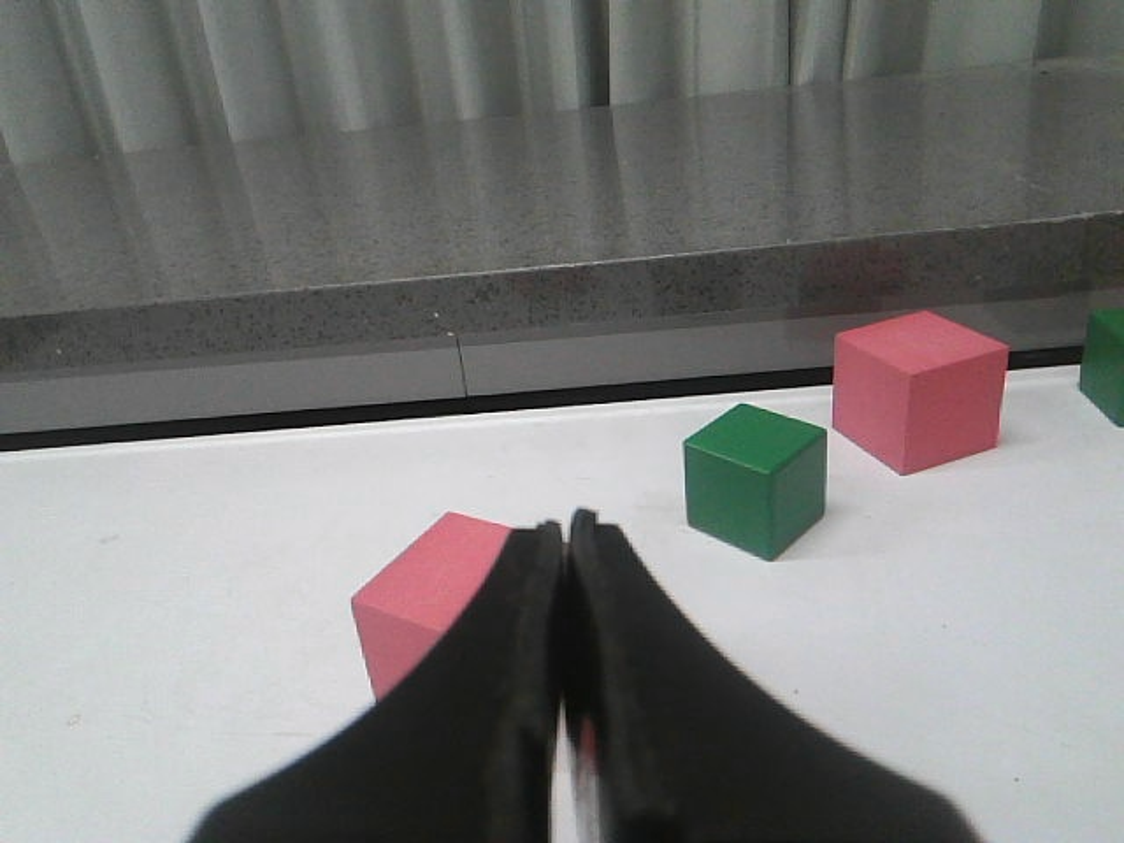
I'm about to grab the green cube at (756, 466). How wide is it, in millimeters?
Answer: 71 mm
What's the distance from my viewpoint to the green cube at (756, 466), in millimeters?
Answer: 385 mm
